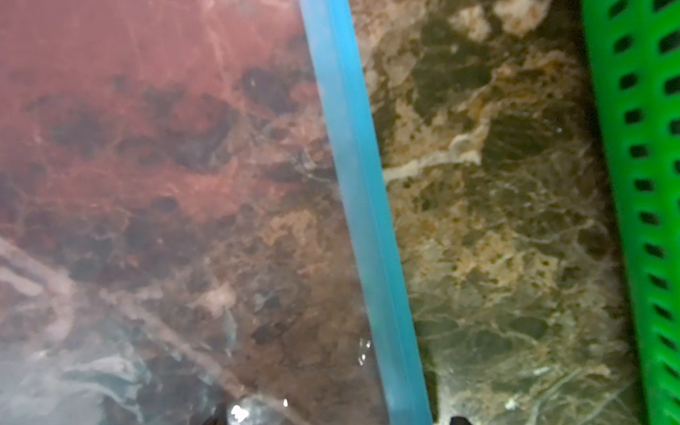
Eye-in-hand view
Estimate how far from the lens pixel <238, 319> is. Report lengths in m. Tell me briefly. The scene depth at pixel <238, 319> is 0.092 metres.
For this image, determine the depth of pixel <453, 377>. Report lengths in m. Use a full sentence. In this image, the depth of pixel <453, 377> is roughly 0.098 metres.
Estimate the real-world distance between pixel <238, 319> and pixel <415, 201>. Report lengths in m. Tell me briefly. Pixel <238, 319> and pixel <415, 201> sit about 0.057 metres from each other.
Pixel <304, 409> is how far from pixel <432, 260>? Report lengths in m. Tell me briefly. The distance of pixel <432, 260> from pixel <304, 409> is about 0.054 metres.
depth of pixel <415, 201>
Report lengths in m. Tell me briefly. Pixel <415, 201> lies at roughly 0.096 metres from the camera.
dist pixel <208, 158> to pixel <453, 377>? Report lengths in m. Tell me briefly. The distance from pixel <208, 158> to pixel <453, 377> is 0.089 metres.
